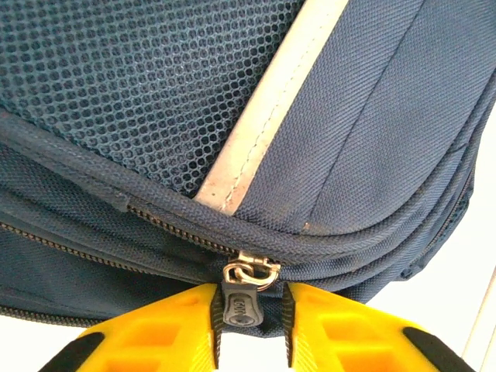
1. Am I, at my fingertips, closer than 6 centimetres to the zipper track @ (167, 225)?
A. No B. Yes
B. Yes
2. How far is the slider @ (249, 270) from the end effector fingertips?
1.3 centimetres
